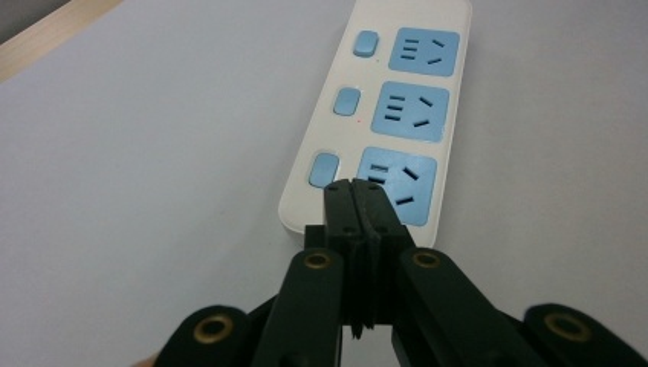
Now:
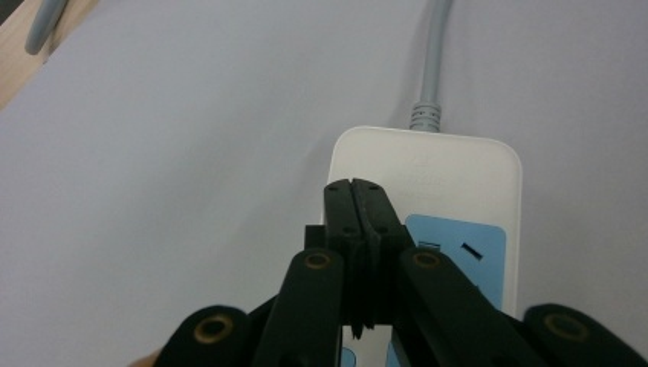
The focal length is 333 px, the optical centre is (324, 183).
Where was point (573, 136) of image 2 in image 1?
[514, 27]
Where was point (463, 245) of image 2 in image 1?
[433, 40]
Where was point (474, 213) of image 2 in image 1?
[441, 26]
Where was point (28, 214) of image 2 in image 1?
[128, 60]
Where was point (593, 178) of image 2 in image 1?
[525, 47]
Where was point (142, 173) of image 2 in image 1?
[217, 38]
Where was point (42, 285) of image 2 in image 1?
[132, 98]
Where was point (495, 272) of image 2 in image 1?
[452, 52]
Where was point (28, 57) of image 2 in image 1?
out of view
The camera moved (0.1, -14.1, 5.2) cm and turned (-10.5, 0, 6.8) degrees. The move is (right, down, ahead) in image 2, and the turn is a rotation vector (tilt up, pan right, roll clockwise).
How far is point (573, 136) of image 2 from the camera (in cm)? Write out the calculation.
Same point in image 1: (514, 27)
Lens distortion: small
Without the rotation = (514, 27) rotated by (10.5, 0, -6.8) degrees = (511, -81)
Shift in y = -81 - 136 = -217 px
Pixels from centre = -81 - 183 = -264 px
Depth = (focal length · move down - pixels from centre · move ahead) / shift = (333 · (-14.1) - (-264) · 5.2) / (-217) = (-4695.3 - (-1372.8)) / (-217) = -3322.5 / (-217) = 15.3 cm
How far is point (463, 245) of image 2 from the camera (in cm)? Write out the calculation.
Same point in image 1: (433, 40)
Lens distortion: small
Without the rotation = (433, 40) rotated by (10.5, 0, -6.8) degrees = (421, -53)
Shift in y = -53 - 245 = -298 px
Pixels from centre = -53 - 183 = -236 px
Depth = (focal length · move down - pixels from centre · move ahead) / shift = (333 · (-14.1) - (-236) · 5.2) / (-298) = (-4695.3 - (-1227.2)) / (-298) = -3468.1 / (-298) = 11.6 cm
